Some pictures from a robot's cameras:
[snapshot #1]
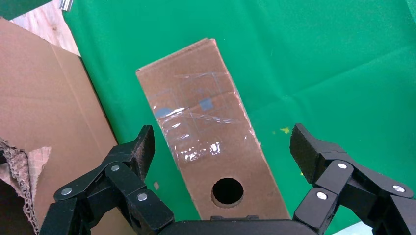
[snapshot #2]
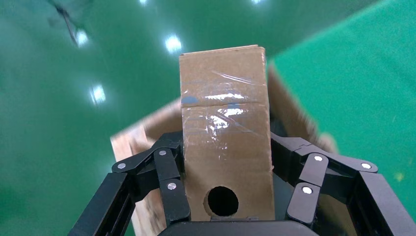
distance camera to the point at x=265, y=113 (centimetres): 12.6
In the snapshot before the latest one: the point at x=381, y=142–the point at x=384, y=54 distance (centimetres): 17.3
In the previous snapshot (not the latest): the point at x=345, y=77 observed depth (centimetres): 42.3
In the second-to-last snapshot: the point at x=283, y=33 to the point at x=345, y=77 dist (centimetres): 15.2
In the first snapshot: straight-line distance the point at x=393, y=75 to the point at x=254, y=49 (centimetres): 27.5
